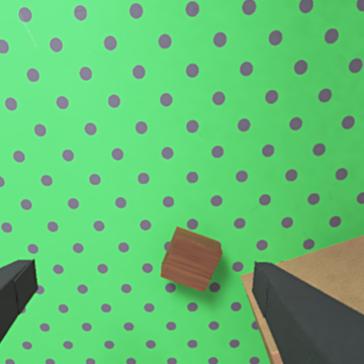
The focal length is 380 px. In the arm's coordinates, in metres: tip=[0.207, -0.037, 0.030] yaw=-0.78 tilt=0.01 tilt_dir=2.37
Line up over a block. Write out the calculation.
Block: pixel (190, 259)
Where the gripper would land: (154, 218)
Gap right in the picture: about 0.024 m
Gap up in the picture: about -0.021 m
Picture right, in the arm's axes = (cos(yaw), sin(yaw)) = (cos(-0.78), sin(-0.78)) = (0.711, -0.703)
Picture up, in the arm's axes = (-sin(yaw), cos(yaw)) = (0.703, 0.711)
Move = gap right * picture right + gap up * picture up = 0.024 * (0.711, -0.703) + (-0.021) * (0.703, 0.711) = (0.002, -0.032) m
New position = tip + move = (0.207, -0.037) + (0.002, -0.032) = (0.209, -0.069) m
Length of the move = sqrt(0.002^2 + (-0.032)^2) = 0.032 m
Lined up before moving (within 0.02 m)? 0.032 >= 0.02, so no
